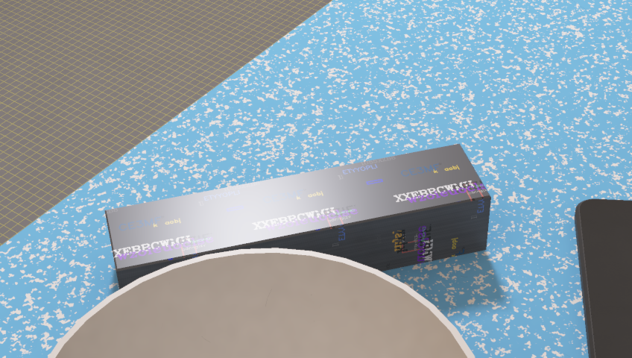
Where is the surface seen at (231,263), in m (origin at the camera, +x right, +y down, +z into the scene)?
(-0.038, 0.038, 0.518)

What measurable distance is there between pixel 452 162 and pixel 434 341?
0.127 meters

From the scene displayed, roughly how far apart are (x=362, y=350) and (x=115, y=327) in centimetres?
10.9

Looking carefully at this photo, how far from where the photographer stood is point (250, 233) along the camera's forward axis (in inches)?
21.75

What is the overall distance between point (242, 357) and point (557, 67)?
303 mm

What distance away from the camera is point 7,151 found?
169.4 centimetres

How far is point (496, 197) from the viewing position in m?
0.624

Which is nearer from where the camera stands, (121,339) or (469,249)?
(121,339)

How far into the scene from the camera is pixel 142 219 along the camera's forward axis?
56.2cm

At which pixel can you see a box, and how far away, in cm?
(317, 215), 56.1 cm

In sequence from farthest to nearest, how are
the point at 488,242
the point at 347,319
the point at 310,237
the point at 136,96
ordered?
the point at 136,96, the point at 488,242, the point at 310,237, the point at 347,319

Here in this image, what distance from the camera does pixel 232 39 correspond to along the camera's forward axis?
190.5 cm

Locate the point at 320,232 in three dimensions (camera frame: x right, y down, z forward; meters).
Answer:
(0.002, 0.025, 0.554)

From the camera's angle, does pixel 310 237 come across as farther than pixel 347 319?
Yes

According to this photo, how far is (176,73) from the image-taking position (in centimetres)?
183.5

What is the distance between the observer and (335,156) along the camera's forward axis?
654 millimetres

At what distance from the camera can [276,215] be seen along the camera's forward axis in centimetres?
56.2

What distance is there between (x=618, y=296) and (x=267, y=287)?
0.169 m
